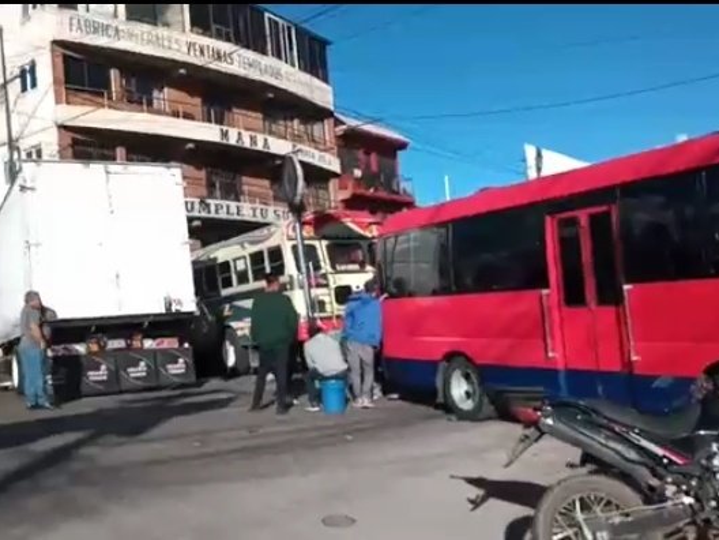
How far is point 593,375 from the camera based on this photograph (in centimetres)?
936

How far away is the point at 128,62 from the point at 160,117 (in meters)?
2.73

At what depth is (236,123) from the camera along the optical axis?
1696 inches

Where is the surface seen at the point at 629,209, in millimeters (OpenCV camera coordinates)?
(2616, -587, 8911)

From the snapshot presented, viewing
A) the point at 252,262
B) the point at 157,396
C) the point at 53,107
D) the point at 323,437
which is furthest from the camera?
the point at 53,107

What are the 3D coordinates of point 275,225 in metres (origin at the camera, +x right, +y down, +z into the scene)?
(-1.75, -0.92, 19.10)

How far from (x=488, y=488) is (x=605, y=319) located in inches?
101

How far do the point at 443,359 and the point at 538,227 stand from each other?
2.57 meters

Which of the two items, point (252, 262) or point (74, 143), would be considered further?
point (74, 143)

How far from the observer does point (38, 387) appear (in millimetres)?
14519

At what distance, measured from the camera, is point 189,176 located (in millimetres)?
40653

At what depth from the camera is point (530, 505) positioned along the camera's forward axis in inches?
271

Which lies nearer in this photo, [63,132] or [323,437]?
[323,437]

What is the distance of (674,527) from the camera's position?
4949 millimetres

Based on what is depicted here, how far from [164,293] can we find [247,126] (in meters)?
28.3

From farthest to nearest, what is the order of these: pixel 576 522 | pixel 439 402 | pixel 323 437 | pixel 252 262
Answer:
pixel 252 262, pixel 439 402, pixel 323 437, pixel 576 522

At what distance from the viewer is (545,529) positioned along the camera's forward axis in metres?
5.09

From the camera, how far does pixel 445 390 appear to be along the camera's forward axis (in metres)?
11.8

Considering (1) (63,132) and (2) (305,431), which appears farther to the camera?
(1) (63,132)

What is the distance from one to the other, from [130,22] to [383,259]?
28181 mm

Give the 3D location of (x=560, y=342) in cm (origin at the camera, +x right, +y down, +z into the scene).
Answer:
(215, 78, 983)

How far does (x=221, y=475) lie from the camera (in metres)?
8.27

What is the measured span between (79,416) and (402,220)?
5.45 metres
